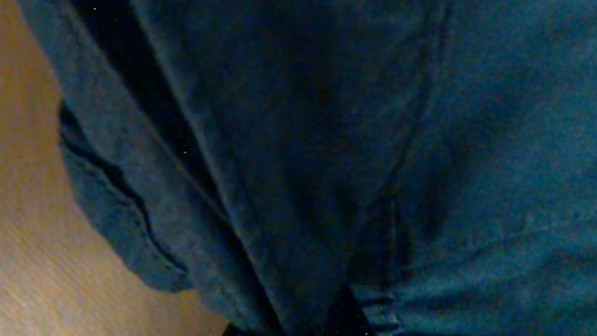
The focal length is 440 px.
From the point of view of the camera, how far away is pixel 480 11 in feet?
0.376

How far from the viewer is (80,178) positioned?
0.370 feet

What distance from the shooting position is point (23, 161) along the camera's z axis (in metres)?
0.115

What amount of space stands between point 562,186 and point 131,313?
0.120 metres

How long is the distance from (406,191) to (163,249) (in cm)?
6.5

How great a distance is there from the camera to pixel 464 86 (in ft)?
0.381

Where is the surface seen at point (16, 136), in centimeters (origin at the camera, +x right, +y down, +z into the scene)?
(-7.4, -0.8, 11.5)

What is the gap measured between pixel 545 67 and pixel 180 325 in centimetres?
12.0

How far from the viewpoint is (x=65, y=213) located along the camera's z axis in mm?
114

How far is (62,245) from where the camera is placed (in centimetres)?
11.5

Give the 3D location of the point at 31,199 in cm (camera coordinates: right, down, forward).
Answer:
(-7.0, 0.8, 11.5)

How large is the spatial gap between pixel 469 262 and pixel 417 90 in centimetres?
4.8

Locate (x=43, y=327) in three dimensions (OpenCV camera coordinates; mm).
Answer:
(-65, 41, 115)

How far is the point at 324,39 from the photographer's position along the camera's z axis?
0.117 m

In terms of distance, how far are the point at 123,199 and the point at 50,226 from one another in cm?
2.1

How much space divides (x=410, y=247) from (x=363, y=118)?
0.037 metres

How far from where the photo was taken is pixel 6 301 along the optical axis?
11.5 cm

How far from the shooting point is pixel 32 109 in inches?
4.50
